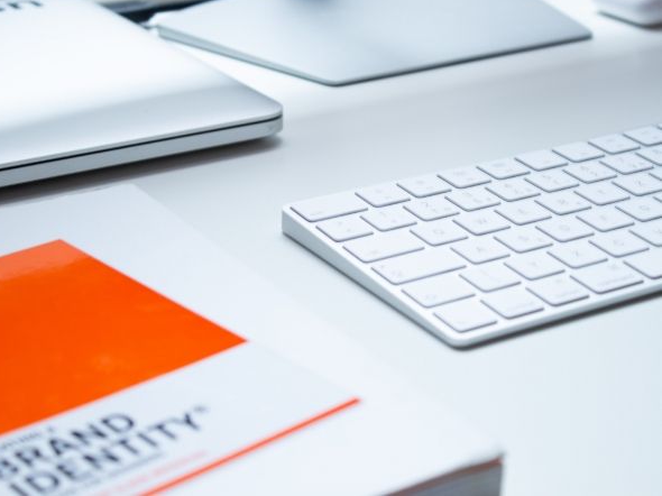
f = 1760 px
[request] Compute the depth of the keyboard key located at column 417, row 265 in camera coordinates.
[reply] Roughly 56 centimeters.
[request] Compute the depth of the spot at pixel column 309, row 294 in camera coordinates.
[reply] Roughly 56 centimeters.
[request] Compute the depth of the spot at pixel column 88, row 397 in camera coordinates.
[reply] Roughly 50 centimeters.
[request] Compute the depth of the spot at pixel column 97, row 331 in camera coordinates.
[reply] Roughly 53 centimeters.
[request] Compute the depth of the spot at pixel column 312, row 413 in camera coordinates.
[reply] Roughly 49 centimeters.
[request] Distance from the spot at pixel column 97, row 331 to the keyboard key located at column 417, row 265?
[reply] The distance is about 11 centimeters.
